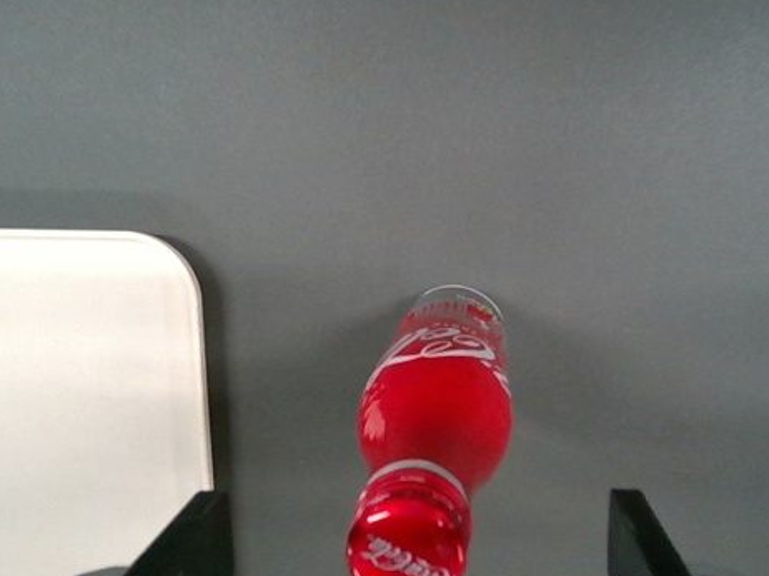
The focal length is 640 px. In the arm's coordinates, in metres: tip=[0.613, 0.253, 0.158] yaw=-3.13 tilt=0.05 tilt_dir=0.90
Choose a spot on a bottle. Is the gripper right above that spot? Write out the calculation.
Bottle: at (431, 433)
Going straight down, the gripper lands at: (413, 502)
Gap right in the image ≈ 0.003 m
Gap up in the image ≈ 0.006 m
Image right, in the arm's axes = (cos(yaw), sin(yaw)) = (cos(-3.13), sin(-3.13)) = (-1.000, -0.012)
Image up, in the arm's axes = (-sin(yaw), cos(yaw)) = (0.012, -1.000)
Move = gap right × image right + gap up × image up = 0.003 × (-1.000, -0.012) + 0.006 × (0.012, -1.000) = (-0.003, -0.006) m
Goal = tip + move = (0.613, 0.253) + (-0.003, -0.006) = (0.610, 0.247) m
Length of the move = √((-0.003)² + (-0.006)²) = 0.007 m
Lined up (within 0.02 m)? 0.007 < 0.02, so yes
